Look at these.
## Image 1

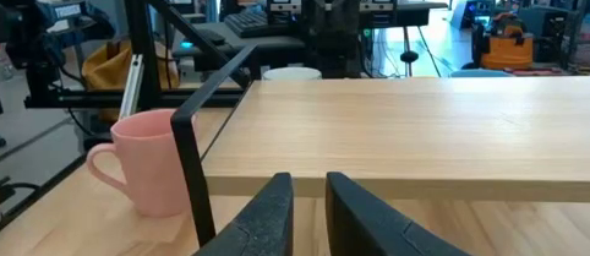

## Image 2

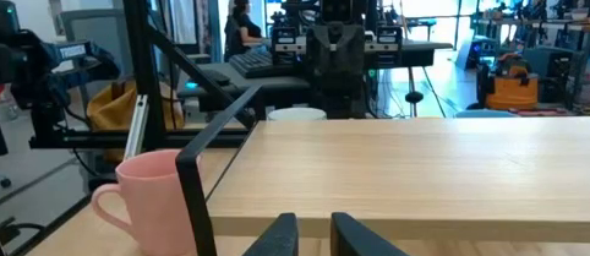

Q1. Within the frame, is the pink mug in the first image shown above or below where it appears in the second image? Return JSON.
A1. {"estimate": "above"}

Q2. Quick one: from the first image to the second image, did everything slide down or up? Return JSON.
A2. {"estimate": "down"}

